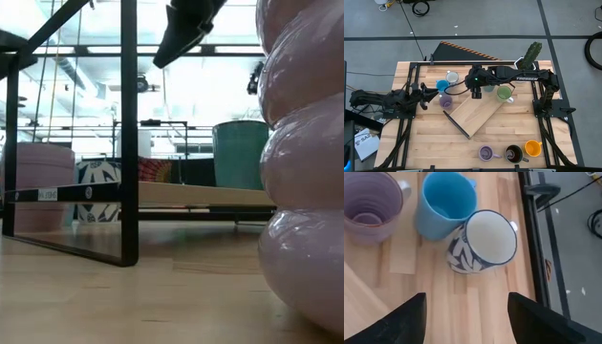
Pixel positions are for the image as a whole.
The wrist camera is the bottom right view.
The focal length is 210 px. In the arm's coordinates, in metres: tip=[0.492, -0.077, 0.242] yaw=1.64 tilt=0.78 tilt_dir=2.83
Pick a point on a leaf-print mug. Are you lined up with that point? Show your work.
Leaf-print mug: at (483, 240)
Spot straight below the gripper: (401, 327)
Error right in the image ≈ 0.088 m
Error up in the image ≈ 0.114 m
Image right, in the arm's axes = (cos(yaw), sin(yaw)) = (cos(1.64), sin(1.64)) = (-0.069, 0.998)
Image up, in the arm's axes = (-sin(yaw), cos(yaw)) = (-0.998, -0.069)
Move = error right × image right + error up × image up = 0.088 × (-0.069, 0.998) + 0.114 × (-0.998, -0.069) = (-0.120, 0.080) m
New position = tip + move = (0.492, -0.077) + (-0.120, 0.080) = (0.372, 0.003) m
Length of the move = √((-0.120)² + 0.080²) = 0.144 m
Lined up (within 0.02 m)? 0.144 ≥ 0.02, so no
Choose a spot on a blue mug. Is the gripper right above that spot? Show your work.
Blue mug: at (446, 201)
Spot straight below the gripper: (401, 327)
Error right in the image ≈ 0.055 m
Error up in the image ≈ 0.215 m
Image right, in the arm's axes = (cos(yaw), sin(yaw)) = (cos(1.64), sin(1.64)) = (-0.069, 0.998)
Image up, in the arm's axes = (-sin(yaw), cos(yaw)) = (-0.998, -0.069)
Move = error right × image right + error up × image up = 0.055 × (-0.069, 0.998) + 0.215 × (-0.998, -0.069) = (-0.218, 0.040) m
New position = tip + move = (0.492, -0.077) + (-0.218, 0.040) = (0.274, -0.037) m
Length of the move = √((-0.218)² + 0.040²) = 0.222 m
Lined up (within 0.02 m)? 0.222 ≥ 0.02, so no
